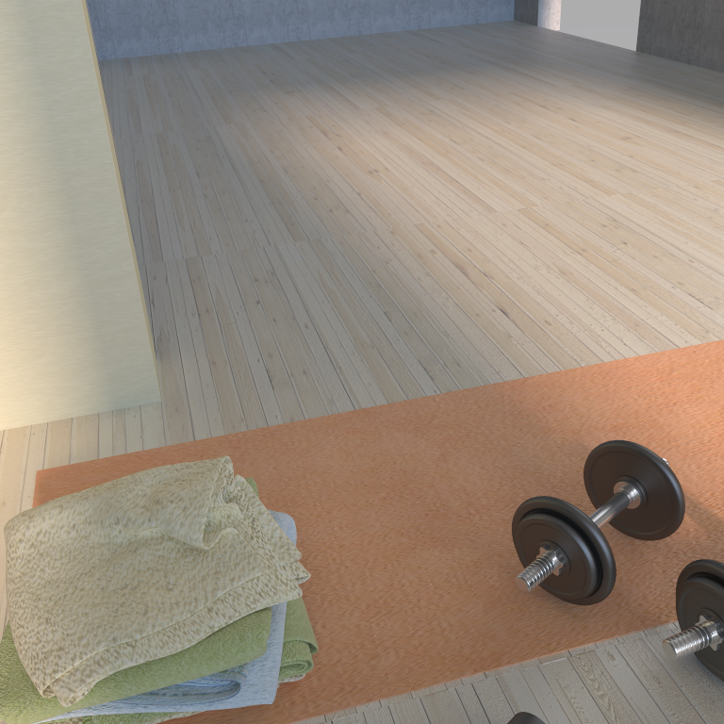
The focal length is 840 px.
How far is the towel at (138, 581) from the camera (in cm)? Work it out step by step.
Opposite edges: (13, 639), (274, 515)
Actual size ≈ 40.6 cm
Apparent size = √((274 - 13)² + (639 - 515)²) = 289 px
Depth = focal length × actual size / apparent size = 840 × 40.6 / 289 = 118.0 cm
